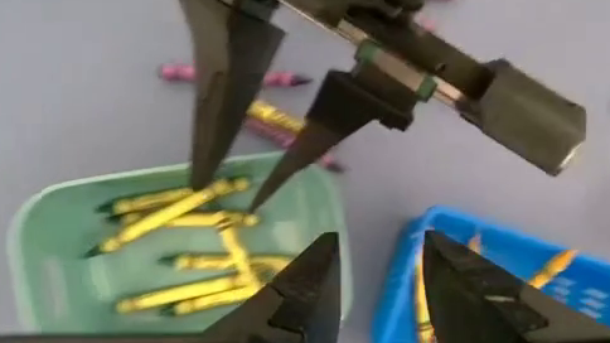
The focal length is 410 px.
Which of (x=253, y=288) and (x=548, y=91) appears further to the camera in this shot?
(x=253, y=288)

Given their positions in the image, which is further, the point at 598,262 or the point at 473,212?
the point at 473,212

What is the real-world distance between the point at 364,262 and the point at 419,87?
0.174 meters

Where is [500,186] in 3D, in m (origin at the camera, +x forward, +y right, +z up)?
(0.289, 0.143, -0.010)

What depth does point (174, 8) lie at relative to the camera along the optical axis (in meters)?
0.265

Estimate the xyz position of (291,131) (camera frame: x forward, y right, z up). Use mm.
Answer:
(271, -8, 26)

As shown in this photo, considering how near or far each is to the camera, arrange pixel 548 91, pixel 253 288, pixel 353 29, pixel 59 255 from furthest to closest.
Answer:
1. pixel 253 288
2. pixel 59 255
3. pixel 353 29
4. pixel 548 91

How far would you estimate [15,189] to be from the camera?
0.258 metres

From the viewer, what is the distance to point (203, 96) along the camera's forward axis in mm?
152

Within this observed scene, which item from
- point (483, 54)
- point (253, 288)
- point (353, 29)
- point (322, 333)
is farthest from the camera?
point (483, 54)

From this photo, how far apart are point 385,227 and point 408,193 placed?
2.9cm

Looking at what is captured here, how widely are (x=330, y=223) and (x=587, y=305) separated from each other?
190mm

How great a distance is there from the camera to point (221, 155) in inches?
6.58

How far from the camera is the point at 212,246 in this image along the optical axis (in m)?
0.268

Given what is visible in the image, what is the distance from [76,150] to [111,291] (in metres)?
0.088

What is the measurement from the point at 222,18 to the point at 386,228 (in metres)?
0.190

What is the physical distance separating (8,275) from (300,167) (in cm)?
21.3

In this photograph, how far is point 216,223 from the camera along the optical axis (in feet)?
0.855

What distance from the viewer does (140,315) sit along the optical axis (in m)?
0.261

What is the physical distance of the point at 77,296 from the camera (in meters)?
0.240

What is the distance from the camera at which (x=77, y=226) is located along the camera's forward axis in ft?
0.826

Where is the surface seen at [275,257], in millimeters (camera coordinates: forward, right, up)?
(267, -19, -56)

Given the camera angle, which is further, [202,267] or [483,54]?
[483,54]
